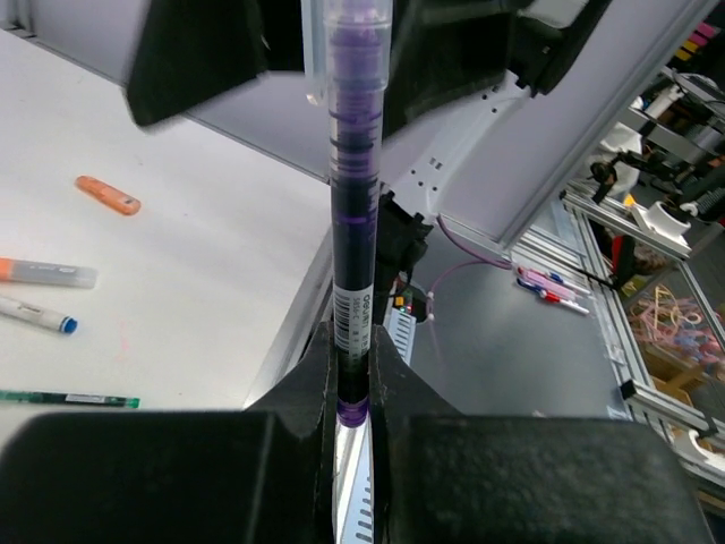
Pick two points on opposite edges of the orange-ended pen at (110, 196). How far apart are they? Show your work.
Actual size ≈ 8.9 cm
Endpoints: (77, 179), (138, 211)
Size in the image = √((138 − 77)² + (211 − 179)²) = 69 px
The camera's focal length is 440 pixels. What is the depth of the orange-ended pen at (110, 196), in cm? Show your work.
Distance = focal length × actual size / size in the image = 440 × 8.9 / 69 = 56.8 cm
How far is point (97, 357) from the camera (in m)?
0.428
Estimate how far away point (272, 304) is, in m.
0.566
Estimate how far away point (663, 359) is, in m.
2.189
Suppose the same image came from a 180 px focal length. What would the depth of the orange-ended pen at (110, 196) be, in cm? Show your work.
Distance = focal length × actual size / size in the image = 180 × 8.9 / 69 = 23.2 cm
